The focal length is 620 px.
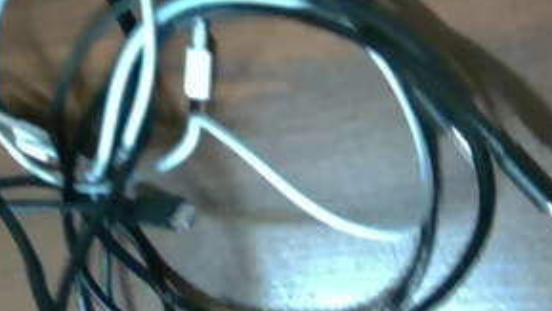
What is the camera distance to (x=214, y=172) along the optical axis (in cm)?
23.2

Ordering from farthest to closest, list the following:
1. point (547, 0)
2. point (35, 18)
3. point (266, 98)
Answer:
point (35, 18), point (266, 98), point (547, 0)

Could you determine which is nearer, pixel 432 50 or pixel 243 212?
pixel 432 50

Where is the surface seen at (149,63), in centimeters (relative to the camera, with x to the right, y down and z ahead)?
(-4.5, -3.2, 21.5)

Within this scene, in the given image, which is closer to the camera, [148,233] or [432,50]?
[432,50]

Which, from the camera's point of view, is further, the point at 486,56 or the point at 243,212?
the point at 243,212

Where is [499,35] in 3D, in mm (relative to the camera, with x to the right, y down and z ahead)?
(65, -35, 195)

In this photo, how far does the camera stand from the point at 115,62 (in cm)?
23.4

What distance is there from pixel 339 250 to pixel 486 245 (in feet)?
0.156

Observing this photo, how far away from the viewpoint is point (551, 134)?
0.197m

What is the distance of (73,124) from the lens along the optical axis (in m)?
0.246

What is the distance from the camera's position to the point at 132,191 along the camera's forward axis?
0.800 ft

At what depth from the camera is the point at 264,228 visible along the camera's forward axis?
0.758 ft

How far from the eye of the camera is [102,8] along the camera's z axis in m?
0.231

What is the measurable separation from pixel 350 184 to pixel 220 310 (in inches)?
2.94

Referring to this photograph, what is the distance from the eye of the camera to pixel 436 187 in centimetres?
21.0

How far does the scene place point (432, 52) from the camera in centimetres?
19.9

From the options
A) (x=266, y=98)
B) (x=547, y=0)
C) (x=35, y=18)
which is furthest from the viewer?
(x=35, y=18)

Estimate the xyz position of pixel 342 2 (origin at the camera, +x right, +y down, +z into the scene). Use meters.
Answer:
(0.020, -0.047, 0.198)

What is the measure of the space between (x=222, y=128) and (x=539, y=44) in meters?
0.104

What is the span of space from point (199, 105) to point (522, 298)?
12.6 centimetres

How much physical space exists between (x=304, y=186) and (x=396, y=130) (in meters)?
0.037

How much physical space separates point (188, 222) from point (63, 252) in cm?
6.6
